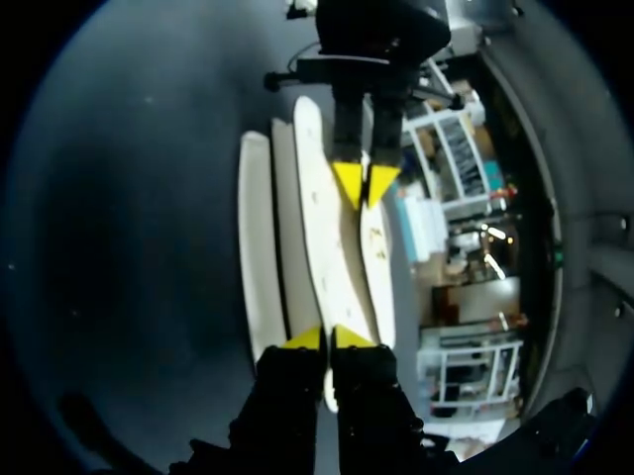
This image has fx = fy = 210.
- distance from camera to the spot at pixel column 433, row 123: 218.2 cm.
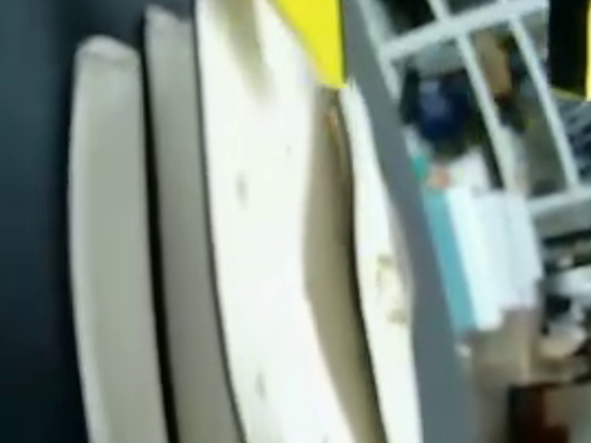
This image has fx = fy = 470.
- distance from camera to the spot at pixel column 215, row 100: 11.5 cm.
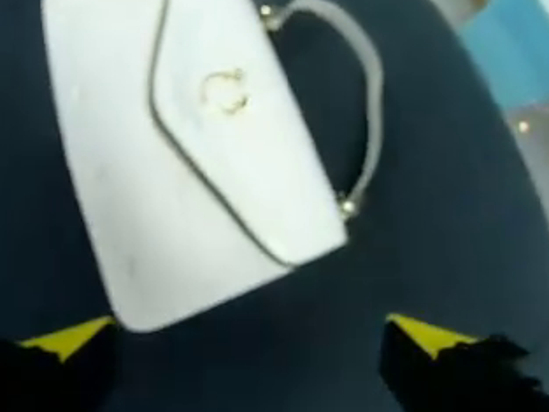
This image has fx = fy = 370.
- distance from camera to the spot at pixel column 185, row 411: 20.6 cm.
